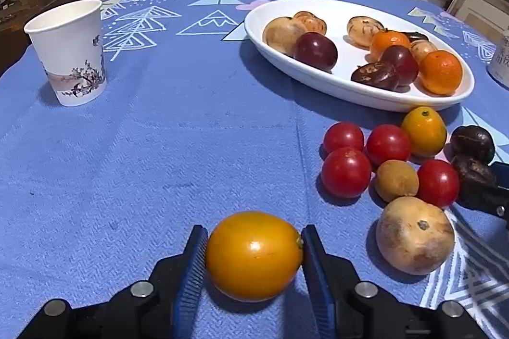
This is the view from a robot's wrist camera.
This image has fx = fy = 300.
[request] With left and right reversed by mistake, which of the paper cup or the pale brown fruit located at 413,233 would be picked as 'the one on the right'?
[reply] the paper cup
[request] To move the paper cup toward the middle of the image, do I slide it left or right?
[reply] right
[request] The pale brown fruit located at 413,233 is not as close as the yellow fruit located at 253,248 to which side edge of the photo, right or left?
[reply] left
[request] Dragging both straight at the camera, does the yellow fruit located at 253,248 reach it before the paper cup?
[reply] yes
